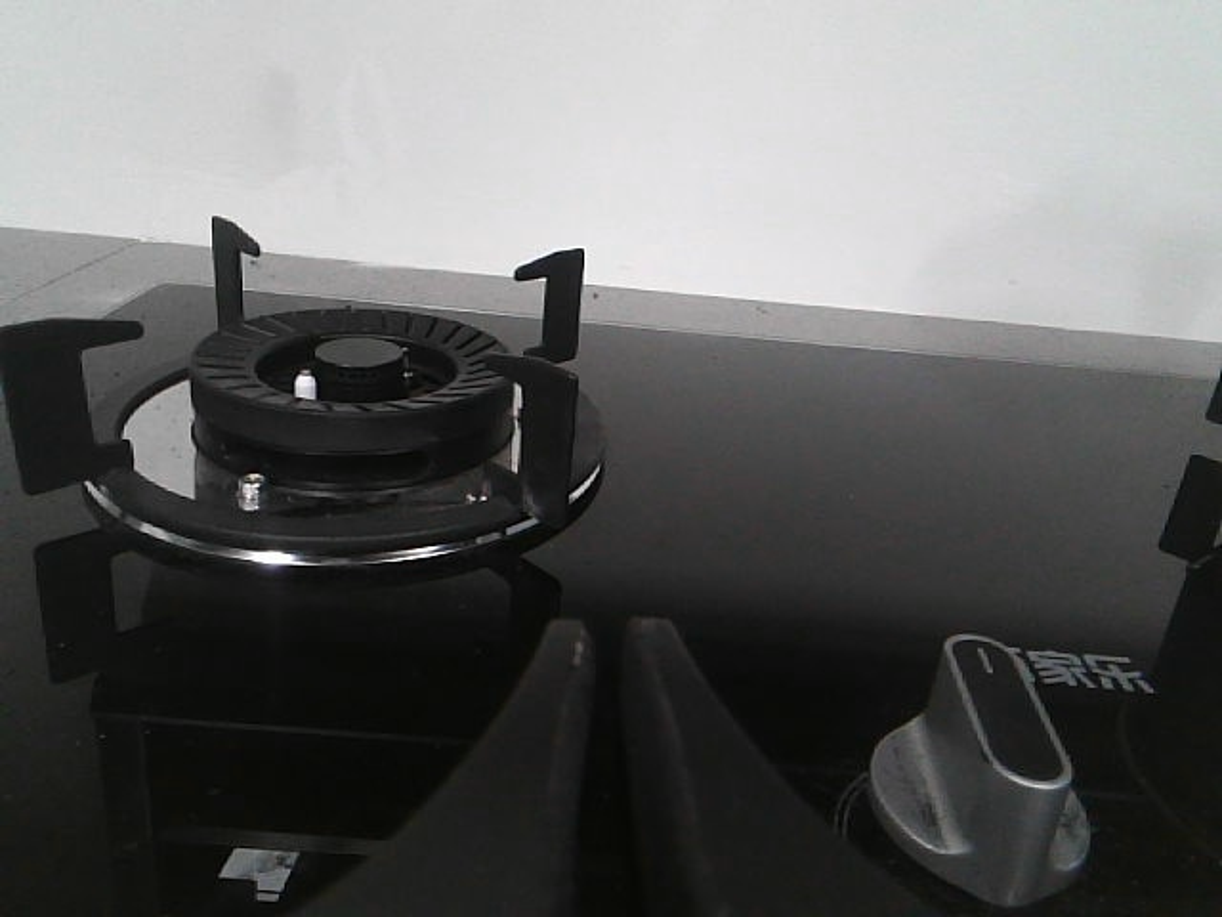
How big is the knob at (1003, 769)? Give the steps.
Actual span ~ 3.8 cm
Edge pixels: (935, 872), (1044, 708)
Span in pixels = sqrt((1044 - 935)**2 + (872 - 708)**2) = 197 px
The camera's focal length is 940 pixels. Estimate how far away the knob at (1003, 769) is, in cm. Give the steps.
Depth = focal length * actual span / span in pixels = 940 * 3.8 / 197 = 18.1 cm
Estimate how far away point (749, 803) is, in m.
0.070
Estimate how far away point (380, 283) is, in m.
0.556
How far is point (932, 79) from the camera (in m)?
0.541
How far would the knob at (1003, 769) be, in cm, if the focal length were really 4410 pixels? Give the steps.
Depth = focal length * actual span / span in pixels = 4410 * 3.8 / 197 = 85.1 cm
